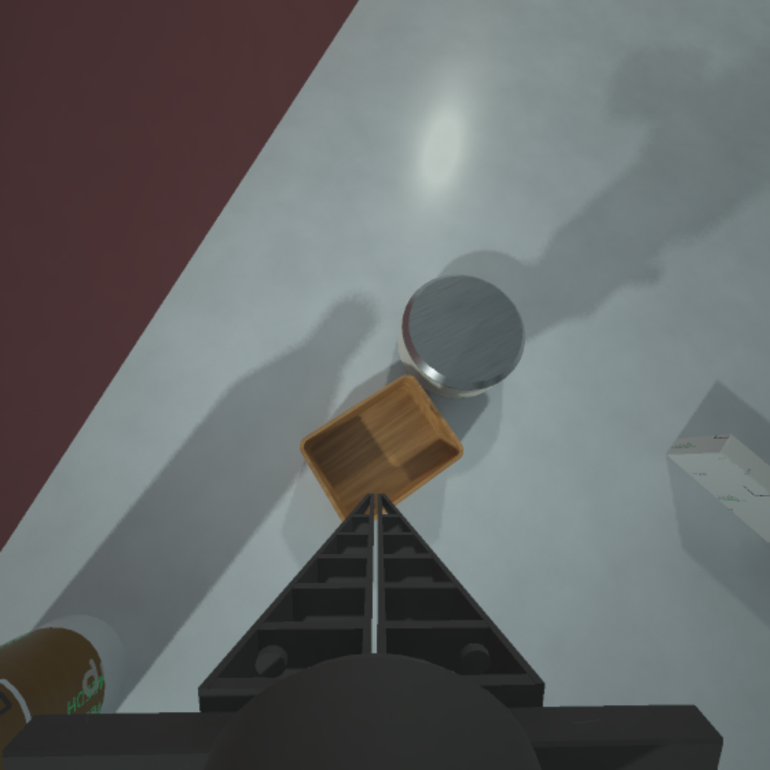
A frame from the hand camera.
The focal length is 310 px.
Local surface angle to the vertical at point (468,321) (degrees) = 90
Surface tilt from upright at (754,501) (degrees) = 0
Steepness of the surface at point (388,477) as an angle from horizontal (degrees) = 0
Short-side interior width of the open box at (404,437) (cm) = 5.8
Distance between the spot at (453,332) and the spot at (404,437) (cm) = 7.9
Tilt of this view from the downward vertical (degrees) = 15
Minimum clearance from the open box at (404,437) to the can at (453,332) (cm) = 0.6
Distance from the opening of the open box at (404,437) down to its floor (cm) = 2.7
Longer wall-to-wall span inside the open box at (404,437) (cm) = 8.0
